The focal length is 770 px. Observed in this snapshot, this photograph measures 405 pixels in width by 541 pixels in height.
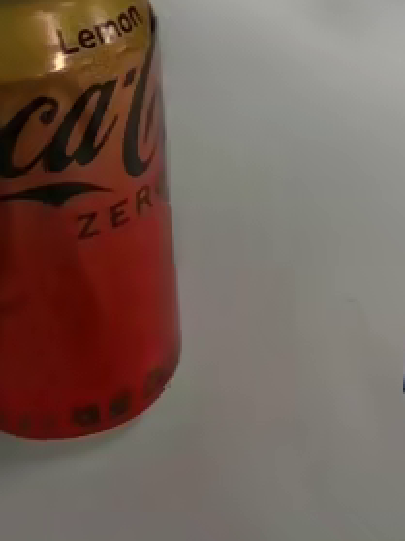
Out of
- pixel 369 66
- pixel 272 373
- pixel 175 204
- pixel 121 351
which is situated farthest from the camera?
pixel 369 66

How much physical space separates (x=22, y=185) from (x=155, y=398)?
83mm

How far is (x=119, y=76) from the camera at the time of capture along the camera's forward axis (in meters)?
0.154

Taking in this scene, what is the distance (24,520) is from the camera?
0.187 m

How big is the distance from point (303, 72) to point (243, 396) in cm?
24.2

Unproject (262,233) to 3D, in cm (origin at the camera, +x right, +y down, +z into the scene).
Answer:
(2.2, -1.4, 28.5)

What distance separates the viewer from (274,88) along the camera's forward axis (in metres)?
0.394

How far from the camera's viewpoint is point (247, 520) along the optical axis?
0.188 meters

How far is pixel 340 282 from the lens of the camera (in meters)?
0.261

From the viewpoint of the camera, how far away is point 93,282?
17.7cm

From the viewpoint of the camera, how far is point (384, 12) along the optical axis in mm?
492

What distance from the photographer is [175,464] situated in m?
0.201

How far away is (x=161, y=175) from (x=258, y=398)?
0.071 metres

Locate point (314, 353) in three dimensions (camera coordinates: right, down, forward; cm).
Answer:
(3.2, 2.3, 23.3)

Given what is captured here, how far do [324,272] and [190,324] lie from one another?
0.172 ft

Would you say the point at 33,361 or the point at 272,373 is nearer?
the point at 33,361

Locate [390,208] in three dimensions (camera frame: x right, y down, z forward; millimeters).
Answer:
(71, -25, 299)

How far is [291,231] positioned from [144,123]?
0.129 m

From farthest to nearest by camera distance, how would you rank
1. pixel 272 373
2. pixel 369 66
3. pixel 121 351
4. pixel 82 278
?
pixel 369 66 > pixel 272 373 > pixel 121 351 > pixel 82 278

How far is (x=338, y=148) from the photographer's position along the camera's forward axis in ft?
1.109

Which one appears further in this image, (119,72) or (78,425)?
(78,425)

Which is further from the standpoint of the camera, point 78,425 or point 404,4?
point 404,4

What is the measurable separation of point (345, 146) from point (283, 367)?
14.4 centimetres
